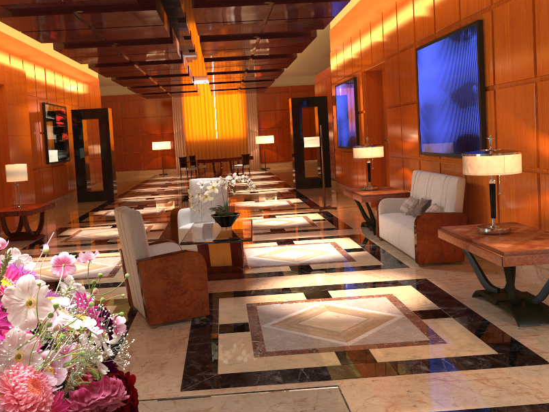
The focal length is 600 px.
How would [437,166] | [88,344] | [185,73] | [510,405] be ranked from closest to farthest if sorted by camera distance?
[88,344], [510,405], [437,166], [185,73]

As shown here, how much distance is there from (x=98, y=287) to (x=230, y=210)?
7.55 feet

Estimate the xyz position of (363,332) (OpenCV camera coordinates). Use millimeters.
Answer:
(665, 943, 4620)

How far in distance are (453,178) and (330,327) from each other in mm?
2804

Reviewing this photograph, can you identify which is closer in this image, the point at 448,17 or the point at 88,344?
the point at 88,344

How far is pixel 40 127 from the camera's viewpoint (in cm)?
1359

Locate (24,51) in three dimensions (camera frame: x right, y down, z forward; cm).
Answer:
(-543, -334, 1272)

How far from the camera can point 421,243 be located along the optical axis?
6.58m

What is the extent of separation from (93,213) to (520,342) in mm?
10821

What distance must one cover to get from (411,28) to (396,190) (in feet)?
7.59

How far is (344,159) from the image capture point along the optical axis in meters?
13.8

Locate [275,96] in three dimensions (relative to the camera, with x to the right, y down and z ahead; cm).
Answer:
(3, -506, 2770)

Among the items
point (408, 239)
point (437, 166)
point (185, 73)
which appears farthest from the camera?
point (185, 73)

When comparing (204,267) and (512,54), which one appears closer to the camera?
(204,267)

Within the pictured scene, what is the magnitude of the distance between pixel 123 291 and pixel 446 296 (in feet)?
10.3

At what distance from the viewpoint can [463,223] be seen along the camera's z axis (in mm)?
6593

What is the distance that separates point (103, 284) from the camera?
6.53 metres

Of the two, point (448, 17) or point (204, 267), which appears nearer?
point (204, 267)

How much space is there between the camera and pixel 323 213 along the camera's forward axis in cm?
1142

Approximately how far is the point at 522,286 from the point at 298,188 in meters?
11.1

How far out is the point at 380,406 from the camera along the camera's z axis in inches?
134

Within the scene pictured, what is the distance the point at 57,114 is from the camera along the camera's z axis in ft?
48.9

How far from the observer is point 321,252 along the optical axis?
7697mm
